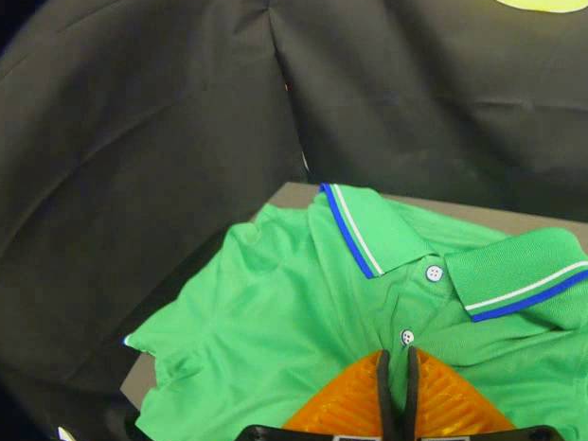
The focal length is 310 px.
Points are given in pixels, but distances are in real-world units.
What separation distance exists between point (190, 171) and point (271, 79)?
301mm

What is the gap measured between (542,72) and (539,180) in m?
0.314

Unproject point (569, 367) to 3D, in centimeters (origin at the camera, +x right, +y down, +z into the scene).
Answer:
(12.7, 8.7, 9.0)

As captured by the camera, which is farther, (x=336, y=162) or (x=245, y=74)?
(x=336, y=162)

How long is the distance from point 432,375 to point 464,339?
0.142 ft

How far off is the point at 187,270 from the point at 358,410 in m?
0.693

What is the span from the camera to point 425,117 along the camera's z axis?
650 millimetres

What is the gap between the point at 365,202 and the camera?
0.230 meters

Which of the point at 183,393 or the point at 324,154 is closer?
the point at 183,393

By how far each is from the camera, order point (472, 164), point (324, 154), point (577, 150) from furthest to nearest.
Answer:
point (324, 154) > point (472, 164) > point (577, 150)

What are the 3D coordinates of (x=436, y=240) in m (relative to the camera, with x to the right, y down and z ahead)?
(0.103, 0.017, 0.209)

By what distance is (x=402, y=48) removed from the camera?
563mm

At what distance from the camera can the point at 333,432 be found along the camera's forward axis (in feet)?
0.240

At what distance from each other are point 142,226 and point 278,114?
429mm

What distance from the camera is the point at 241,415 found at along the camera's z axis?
14.6cm

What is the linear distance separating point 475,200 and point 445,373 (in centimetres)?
75.5

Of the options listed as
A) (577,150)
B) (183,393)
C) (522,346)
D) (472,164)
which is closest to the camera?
(522,346)

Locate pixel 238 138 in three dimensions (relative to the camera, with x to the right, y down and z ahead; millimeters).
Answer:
(-140, -211, 692)

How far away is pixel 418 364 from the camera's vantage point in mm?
111

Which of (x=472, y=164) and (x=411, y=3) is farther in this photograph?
(x=472, y=164)

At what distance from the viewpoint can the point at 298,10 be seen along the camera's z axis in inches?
22.58

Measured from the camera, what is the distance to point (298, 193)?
1.173 feet

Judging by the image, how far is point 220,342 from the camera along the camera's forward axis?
0.656 ft
